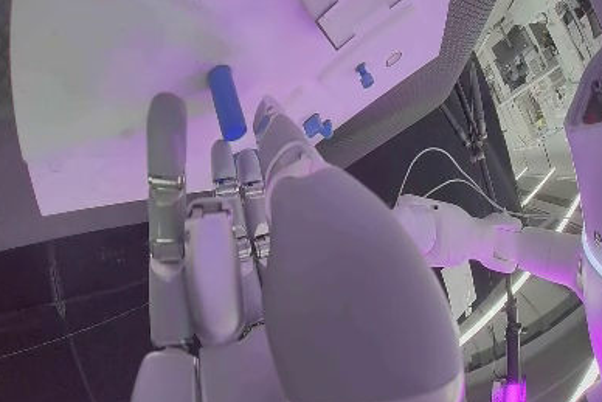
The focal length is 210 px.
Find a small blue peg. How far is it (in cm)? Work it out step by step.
Position in the image: (227, 103)
Opposite edges: (217, 65), (236, 140)
Apparent size = √((236 - 217)² + (140 - 65)²) = 77 px
True size ≈ 4.5 cm
Depth = focal length · true size / apparent size = 210 · 4.5 / 77 = 12.3 cm
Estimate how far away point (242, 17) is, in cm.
10.7
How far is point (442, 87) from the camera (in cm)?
43.6
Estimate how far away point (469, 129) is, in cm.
62.1
